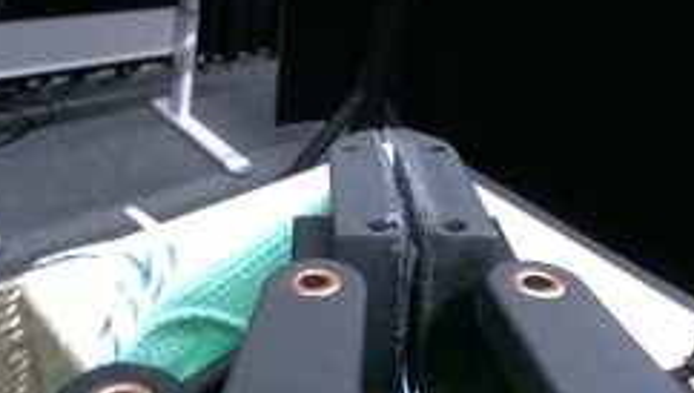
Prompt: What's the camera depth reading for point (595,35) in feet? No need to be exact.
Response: 5

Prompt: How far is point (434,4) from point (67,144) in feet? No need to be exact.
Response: 4

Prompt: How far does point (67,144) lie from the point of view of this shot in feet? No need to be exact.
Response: 6

